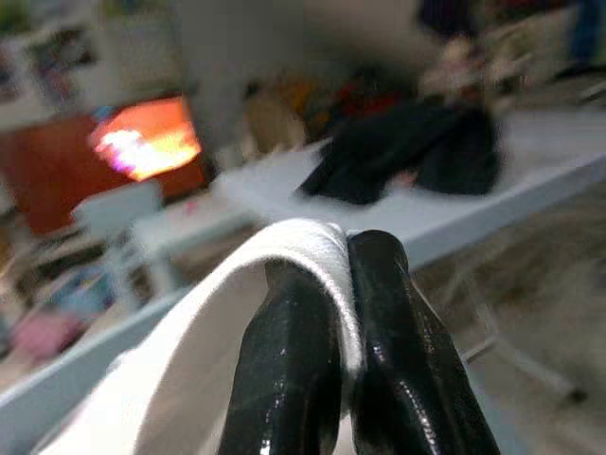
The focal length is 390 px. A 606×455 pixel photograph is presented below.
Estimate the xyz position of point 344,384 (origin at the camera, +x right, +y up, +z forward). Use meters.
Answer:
(0.006, -0.026, 0.063)

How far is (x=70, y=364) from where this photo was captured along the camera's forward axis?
0.527 metres

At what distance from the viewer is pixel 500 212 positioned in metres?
0.464

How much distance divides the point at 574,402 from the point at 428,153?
80.5 centimetres

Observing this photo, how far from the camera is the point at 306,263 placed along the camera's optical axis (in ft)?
0.223

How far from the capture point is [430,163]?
0.553 metres

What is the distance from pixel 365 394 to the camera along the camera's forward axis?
0.197 feet

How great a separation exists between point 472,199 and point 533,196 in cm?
8.1

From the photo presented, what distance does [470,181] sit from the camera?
49.8 centimetres

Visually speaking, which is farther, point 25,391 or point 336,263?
point 25,391

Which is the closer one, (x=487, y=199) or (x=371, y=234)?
(x=371, y=234)

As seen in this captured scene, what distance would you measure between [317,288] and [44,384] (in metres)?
0.601

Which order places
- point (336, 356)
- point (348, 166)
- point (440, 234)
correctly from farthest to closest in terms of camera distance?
point (348, 166) → point (440, 234) → point (336, 356)

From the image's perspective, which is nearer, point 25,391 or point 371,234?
point 371,234

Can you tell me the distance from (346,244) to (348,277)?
0.046 ft

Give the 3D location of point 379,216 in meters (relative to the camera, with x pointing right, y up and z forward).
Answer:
(0.096, 0.014, 0.502)

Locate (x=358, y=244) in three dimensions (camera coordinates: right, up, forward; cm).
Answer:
(1.1, -0.4, 8.2)

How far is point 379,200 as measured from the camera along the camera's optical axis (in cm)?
55.8

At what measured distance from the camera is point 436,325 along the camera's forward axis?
6.5 centimetres

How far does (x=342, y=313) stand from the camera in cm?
6.2

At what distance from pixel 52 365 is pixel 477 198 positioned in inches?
24.07

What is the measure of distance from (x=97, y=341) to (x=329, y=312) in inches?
23.52

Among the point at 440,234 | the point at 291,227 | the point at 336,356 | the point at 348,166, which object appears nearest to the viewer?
the point at 336,356
